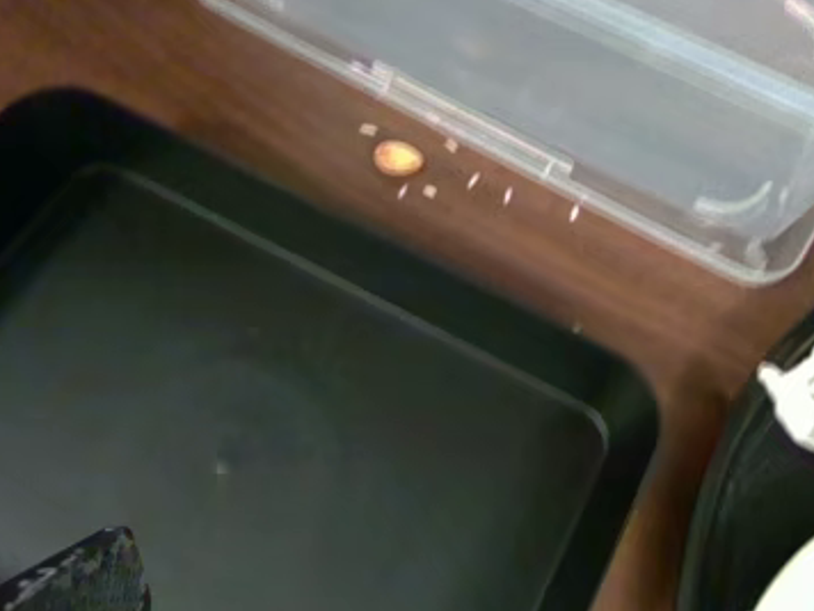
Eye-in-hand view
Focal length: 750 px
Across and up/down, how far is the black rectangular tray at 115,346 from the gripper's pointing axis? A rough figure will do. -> 15 centimetres left and 7 centimetres down
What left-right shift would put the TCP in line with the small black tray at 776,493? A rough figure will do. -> 10 centimetres right
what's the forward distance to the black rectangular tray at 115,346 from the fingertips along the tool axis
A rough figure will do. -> approximately 18 centimetres
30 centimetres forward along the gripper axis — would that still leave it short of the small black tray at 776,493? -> no
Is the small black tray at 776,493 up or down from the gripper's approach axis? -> down
